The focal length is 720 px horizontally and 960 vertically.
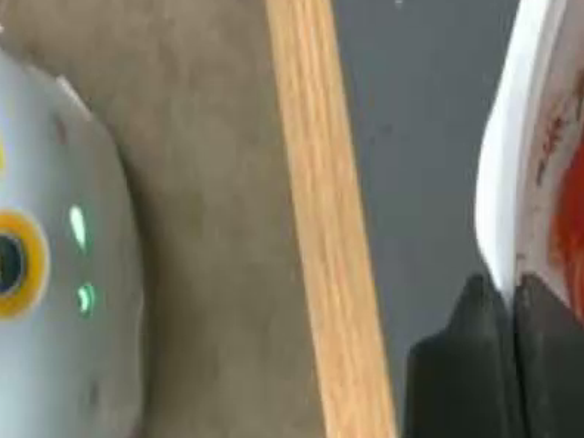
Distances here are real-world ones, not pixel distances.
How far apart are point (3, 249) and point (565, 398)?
0.79 m

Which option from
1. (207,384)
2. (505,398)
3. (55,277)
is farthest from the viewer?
(207,384)

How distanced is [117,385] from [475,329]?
0.84 m

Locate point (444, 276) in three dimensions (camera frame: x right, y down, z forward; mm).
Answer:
(50, 14, 230)

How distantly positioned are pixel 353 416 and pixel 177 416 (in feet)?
2.76

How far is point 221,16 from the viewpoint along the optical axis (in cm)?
105.9

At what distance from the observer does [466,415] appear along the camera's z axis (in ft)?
0.34

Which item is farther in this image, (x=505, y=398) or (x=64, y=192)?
(x=64, y=192)

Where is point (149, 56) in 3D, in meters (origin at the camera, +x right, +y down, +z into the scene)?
(-0.192, -0.170, 1.081)

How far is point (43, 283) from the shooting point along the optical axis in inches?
32.52

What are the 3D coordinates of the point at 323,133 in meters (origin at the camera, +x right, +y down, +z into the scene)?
(0.011, -0.021, 0.243)

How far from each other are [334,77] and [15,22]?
988 mm

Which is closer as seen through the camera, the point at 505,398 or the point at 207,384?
the point at 505,398

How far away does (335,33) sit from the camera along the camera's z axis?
0.24m

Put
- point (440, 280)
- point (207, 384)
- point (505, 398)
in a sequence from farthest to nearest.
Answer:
point (207, 384) → point (440, 280) → point (505, 398)

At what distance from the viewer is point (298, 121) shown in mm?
245

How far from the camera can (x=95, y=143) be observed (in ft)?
3.13

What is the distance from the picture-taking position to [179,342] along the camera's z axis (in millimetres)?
1048

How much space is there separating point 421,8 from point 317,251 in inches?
2.76

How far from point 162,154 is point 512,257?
3.167 feet

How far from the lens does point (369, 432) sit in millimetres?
232

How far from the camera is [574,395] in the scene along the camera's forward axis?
0.340 ft
